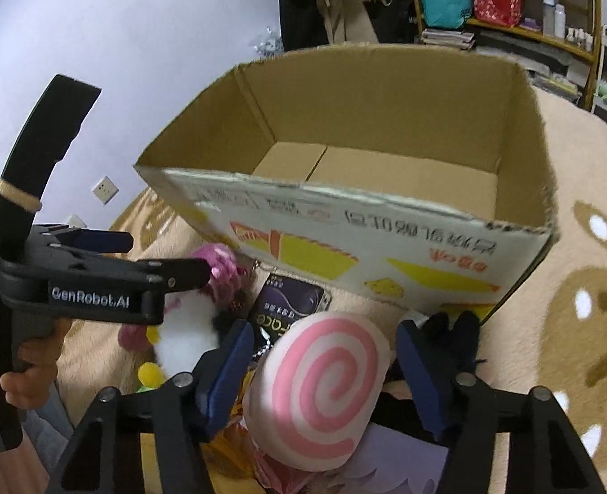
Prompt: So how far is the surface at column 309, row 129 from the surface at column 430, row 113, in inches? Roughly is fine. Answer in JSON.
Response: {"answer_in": 5}

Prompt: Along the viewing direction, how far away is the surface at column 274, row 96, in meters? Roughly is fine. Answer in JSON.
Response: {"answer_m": 0.24}

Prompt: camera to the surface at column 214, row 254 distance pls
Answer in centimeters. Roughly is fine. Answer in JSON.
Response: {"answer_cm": 21}

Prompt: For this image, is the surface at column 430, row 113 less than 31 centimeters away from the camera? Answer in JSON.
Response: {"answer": true}

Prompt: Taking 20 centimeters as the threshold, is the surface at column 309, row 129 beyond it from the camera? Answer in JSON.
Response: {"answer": true}

